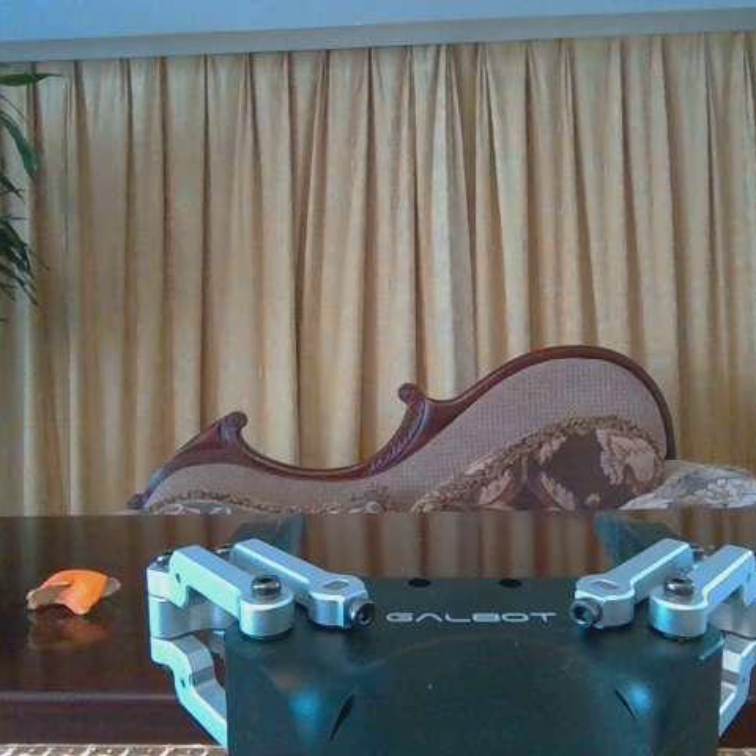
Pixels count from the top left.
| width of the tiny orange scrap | 32 mm |
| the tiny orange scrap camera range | 437 mm |
